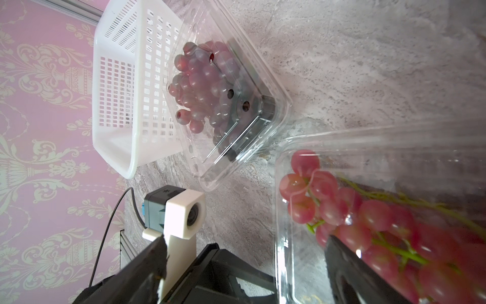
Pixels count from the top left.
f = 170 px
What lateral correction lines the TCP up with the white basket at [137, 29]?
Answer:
left by 13.1cm
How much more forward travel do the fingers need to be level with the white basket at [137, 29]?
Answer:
around 18.5cm
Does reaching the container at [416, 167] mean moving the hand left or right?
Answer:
right
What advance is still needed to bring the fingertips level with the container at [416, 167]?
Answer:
around 4.4cm
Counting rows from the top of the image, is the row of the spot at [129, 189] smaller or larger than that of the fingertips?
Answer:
smaller
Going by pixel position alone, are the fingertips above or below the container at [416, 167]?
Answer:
below
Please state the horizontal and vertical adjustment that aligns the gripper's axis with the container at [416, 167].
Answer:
right by 12.5cm, then up by 2.2cm
